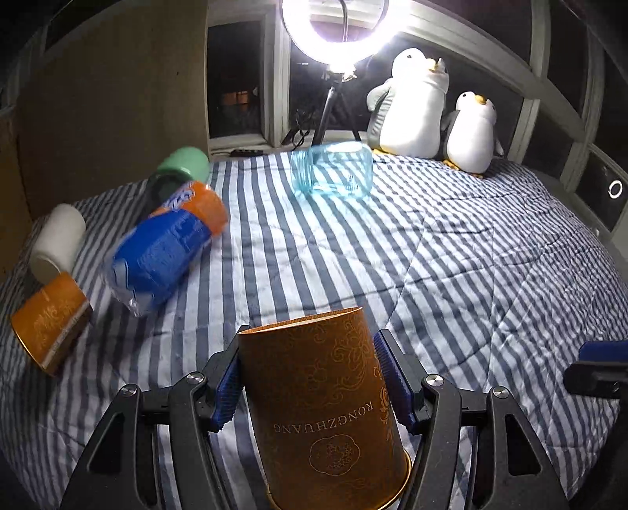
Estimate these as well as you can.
> From the camera's point of view, is the spot at (221, 410) or the spot at (188, 125) farther away?
the spot at (188, 125)
> Is the spot at (191, 98) nearer than 13 centimeters to the camera or not? Answer yes or no.
no
> What's the depth of the spot at (334, 375) in this frame (centimeters)?
7.5 centimeters
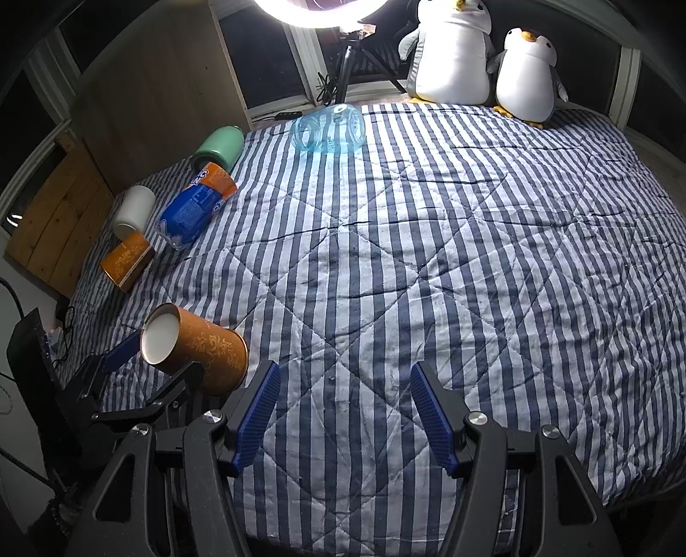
> From the camera's point of view, is the spot at (478, 283) or the spot at (521, 392) farther away?
the spot at (478, 283)
> Is the spot at (251, 410) nearer than 3.6 centimeters to the camera or not? Answer yes or no.
no
> What's the depth of the spot at (329, 391) in this frame (centimeters)?
21.0 centimeters
